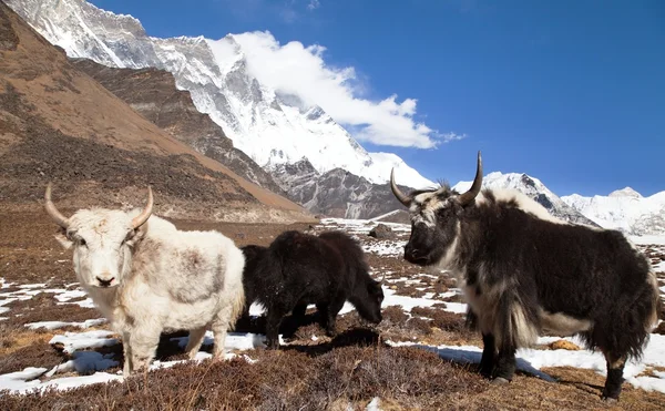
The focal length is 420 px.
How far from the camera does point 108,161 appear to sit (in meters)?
51.7

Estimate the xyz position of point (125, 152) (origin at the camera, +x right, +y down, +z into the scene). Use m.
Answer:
(-28.44, -7.32, 57.59)

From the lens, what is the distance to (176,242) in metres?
5.46

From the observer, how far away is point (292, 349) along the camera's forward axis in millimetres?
6566

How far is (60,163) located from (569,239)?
52562mm

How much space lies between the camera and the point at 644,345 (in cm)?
500

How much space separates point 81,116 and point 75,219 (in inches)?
2605

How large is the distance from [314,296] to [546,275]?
4073 millimetres

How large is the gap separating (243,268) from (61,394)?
10.1 ft

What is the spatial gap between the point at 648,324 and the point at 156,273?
5866mm

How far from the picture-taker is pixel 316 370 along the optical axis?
4543mm

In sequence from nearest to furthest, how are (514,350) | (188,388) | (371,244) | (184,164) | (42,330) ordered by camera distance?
1. (188,388)
2. (514,350)
3. (42,330)
4. (371,244)
5. (184,164)

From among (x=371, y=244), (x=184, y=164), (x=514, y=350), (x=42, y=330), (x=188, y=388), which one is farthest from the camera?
(x=184, y=164)

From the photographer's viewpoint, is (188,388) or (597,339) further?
(597,339)

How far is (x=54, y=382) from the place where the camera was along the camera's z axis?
436 cm

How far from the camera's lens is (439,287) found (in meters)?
16.3

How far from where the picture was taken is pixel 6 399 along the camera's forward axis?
338cm

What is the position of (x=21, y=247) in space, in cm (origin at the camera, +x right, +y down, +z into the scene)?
(-1808, 245, 2434)

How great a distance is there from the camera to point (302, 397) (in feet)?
11.8

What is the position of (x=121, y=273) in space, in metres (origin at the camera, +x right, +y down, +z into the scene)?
(-2.37, 0.76, 4.69)

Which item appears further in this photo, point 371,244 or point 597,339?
point 371,244

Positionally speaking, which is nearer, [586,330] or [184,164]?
[586,330]

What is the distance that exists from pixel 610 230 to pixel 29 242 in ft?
99.4
